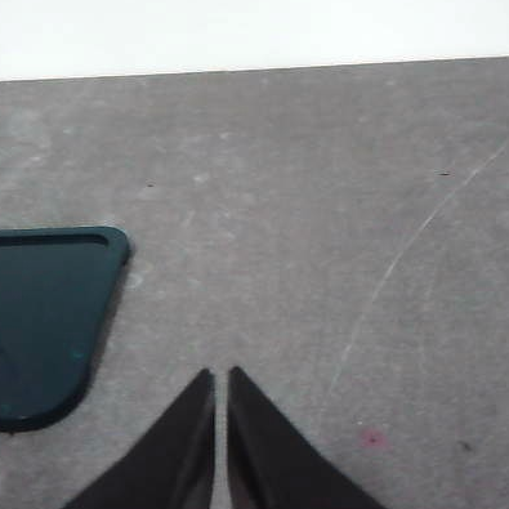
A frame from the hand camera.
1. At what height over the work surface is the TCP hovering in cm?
11.5 centimetres
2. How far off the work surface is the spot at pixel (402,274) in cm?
0.0 centimetres
